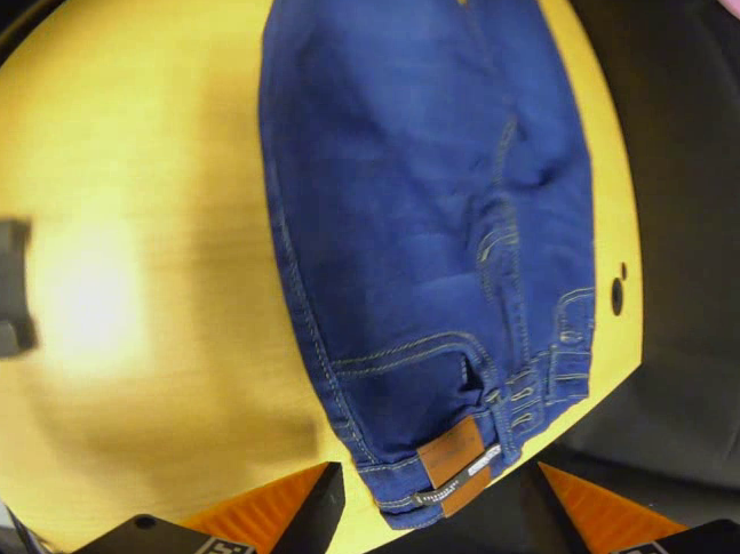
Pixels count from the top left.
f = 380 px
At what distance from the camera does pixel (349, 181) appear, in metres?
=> Around 0.170 metres
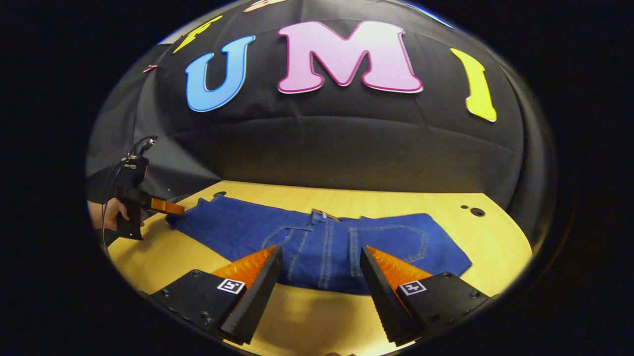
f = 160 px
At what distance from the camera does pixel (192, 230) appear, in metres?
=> Around 0.260 metres
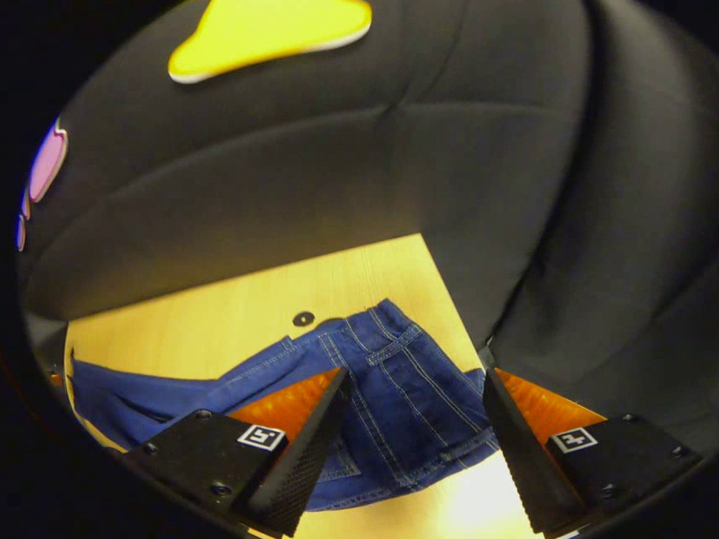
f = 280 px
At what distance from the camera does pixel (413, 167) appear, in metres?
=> Around 0.275 metres
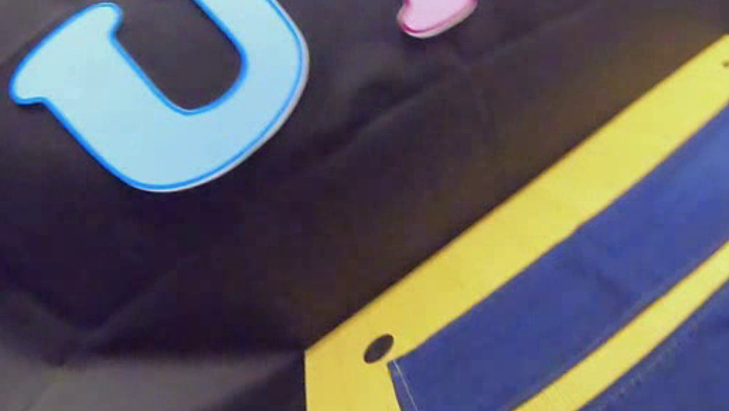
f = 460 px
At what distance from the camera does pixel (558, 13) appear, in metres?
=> Around 0.631 metres
